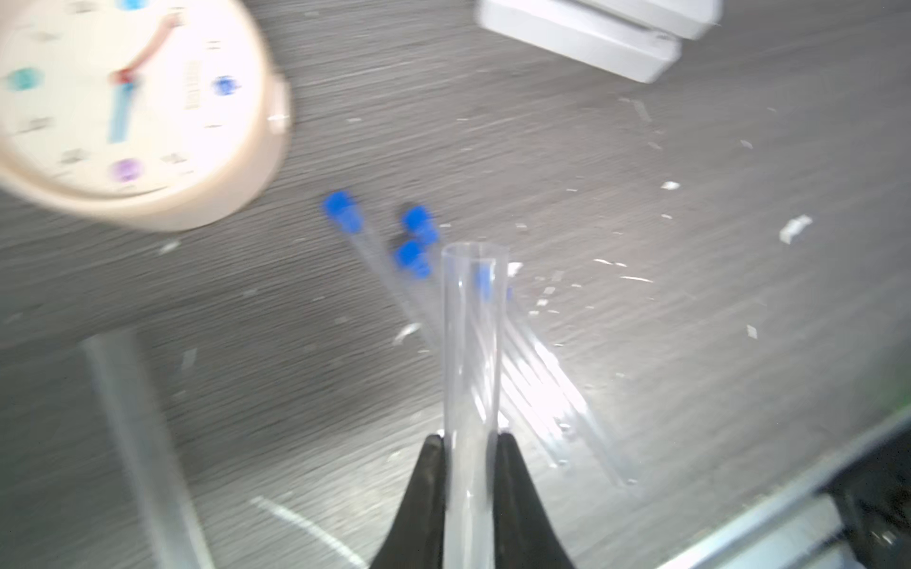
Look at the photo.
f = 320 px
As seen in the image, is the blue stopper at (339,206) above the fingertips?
Yes

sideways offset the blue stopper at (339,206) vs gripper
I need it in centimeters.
Left 6.8 cm

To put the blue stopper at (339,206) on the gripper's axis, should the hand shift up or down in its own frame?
Up

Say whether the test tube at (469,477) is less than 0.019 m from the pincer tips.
Yes

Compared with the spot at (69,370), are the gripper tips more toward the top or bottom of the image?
Bottom

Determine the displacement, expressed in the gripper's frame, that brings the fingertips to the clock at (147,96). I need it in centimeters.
Left 13.8 cm, then up 9.1 cm, then forward 9.6 cm

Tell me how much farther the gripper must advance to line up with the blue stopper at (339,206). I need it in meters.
About 0.114 m

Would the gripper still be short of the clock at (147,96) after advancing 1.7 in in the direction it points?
Yes

